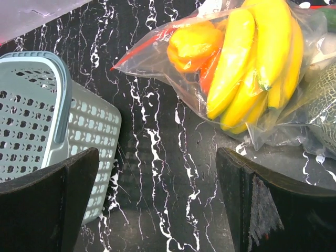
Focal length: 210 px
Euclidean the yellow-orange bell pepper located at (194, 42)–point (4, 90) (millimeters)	336
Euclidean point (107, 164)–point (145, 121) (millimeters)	108
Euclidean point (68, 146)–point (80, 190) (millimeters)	185
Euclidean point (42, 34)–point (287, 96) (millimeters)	657
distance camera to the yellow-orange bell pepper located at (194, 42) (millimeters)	284
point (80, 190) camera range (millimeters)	111
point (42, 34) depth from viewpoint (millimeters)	592
